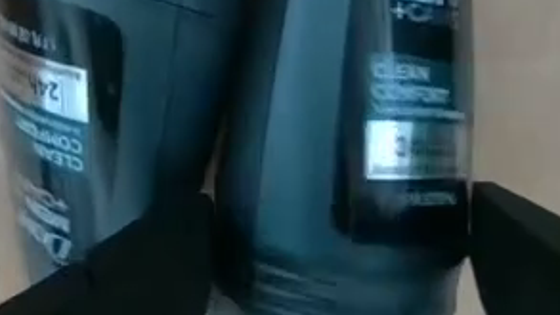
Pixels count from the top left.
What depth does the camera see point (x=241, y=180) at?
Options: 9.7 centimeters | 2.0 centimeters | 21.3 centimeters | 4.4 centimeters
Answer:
9.7 centimeters
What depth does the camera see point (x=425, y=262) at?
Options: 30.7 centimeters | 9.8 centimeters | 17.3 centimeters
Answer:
9.8 centimeters
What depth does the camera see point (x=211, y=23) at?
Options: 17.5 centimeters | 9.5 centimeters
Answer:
9.5 centimeters
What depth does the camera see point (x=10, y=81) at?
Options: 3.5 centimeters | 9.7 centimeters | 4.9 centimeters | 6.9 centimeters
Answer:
9.7 centimeters
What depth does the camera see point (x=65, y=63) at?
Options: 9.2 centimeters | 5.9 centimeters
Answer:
9.2 centimeters
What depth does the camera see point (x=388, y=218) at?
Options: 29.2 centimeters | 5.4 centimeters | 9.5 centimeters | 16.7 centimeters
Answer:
9.5 centimeters
